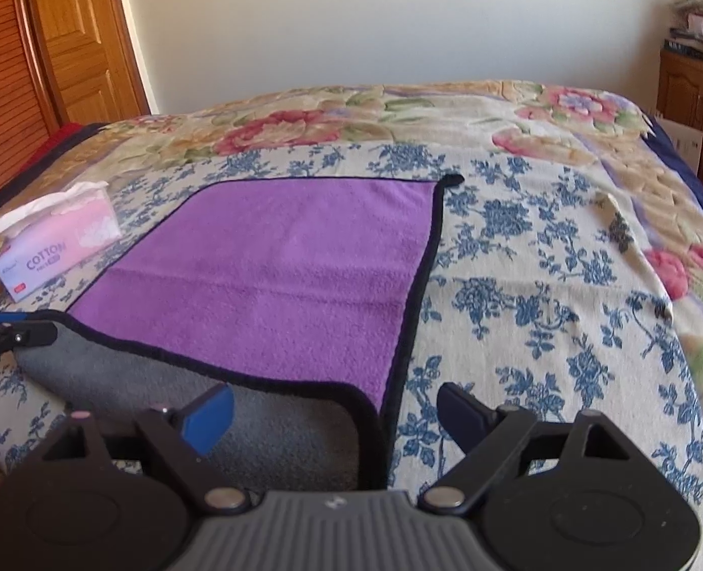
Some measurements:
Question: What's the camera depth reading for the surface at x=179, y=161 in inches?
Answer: ~22.4 inches

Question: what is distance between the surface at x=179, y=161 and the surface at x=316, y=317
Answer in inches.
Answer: ~19.5 inches

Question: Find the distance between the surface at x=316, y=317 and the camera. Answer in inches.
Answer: ~9.0 inches

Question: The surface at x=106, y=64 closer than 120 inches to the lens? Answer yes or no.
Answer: yes

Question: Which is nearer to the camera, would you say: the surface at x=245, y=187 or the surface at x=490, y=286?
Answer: the surface at x=490, y=286

